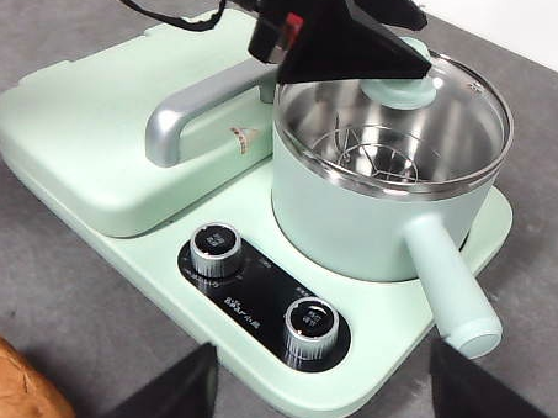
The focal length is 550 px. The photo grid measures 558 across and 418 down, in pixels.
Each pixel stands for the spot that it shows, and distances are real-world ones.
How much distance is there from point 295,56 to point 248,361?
17.9 cm

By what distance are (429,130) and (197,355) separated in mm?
308

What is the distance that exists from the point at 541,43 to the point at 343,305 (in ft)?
1.648

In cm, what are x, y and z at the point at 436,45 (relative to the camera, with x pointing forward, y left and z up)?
(69.5, -19.9, 20.7)

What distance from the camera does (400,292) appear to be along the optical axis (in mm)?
362

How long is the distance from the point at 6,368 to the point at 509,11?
659 millimetres

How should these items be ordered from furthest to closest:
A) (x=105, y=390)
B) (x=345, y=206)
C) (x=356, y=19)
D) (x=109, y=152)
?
(x=109, y=152) → (x=105, y=390) → (x=345, y=206) → (x=356, y=19)

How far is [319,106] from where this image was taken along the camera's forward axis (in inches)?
15.34

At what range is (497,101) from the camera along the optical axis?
0.358 meters

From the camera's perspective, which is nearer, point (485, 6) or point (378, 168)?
point (378, 168)

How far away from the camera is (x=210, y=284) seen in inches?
14.12

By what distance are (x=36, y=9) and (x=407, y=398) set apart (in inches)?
24.24

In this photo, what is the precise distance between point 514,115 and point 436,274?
0.377 meters

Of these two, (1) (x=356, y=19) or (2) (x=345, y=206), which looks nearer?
(1) (x=356, y=19)

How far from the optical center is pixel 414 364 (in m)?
0.387

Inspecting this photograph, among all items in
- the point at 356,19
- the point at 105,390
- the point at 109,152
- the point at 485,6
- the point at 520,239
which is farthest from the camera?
the point at 485,6

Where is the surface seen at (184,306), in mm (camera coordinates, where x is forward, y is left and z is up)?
(350, 59, -61)

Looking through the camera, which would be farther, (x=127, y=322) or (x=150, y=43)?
(x=150, y=43)

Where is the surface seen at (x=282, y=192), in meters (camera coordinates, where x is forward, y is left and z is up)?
(0.371, -0.003, 0.011)

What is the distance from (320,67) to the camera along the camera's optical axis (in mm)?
326

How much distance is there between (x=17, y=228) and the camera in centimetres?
45.9

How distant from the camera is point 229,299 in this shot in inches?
13.88

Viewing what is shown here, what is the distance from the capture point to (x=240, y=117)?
421mm
